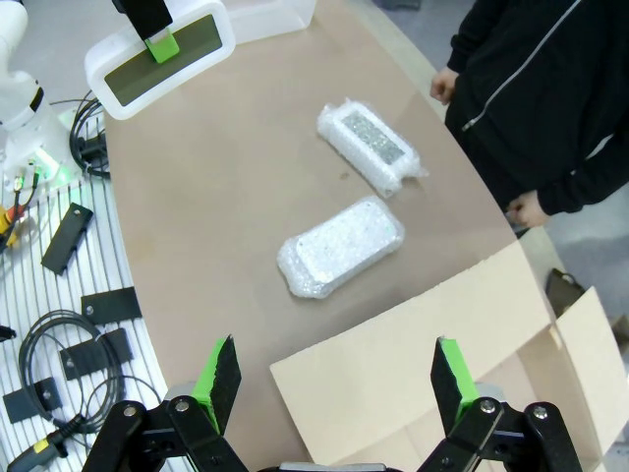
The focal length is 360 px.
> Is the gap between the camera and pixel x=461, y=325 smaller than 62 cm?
Yes.
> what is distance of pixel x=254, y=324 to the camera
46.2 cm.
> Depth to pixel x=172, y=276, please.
47.3 cm.
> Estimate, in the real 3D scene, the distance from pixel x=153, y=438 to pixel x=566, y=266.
197.2 cm.
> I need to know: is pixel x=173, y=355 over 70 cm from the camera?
No.
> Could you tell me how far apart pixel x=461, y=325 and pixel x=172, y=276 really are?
38.0 cm.
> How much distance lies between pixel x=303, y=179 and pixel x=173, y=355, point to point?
32.2 cm.
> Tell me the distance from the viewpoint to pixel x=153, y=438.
8.7 cm.
